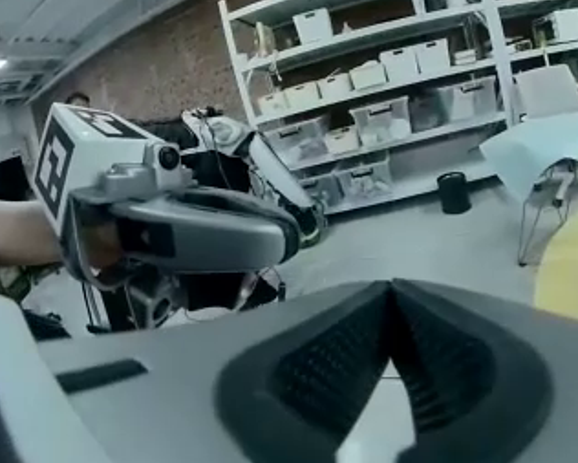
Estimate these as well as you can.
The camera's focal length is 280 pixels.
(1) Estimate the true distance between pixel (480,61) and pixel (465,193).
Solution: 97 cm
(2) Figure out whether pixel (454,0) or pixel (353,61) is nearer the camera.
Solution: pixel (454,0)
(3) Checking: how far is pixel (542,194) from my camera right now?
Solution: 130 cm
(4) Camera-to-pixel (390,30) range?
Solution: 149 cm
